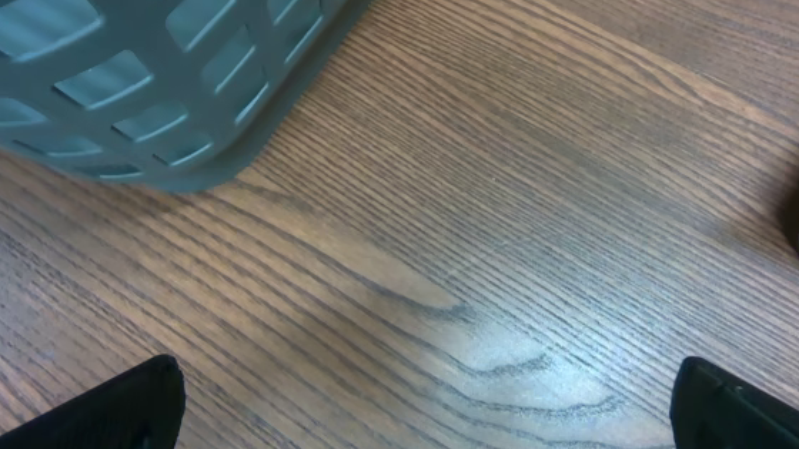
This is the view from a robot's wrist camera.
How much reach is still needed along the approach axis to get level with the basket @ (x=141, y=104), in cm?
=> ~5.6 cm.
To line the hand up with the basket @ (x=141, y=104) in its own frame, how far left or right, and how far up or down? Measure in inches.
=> Left by 3.0 in / up by 1.8 in.
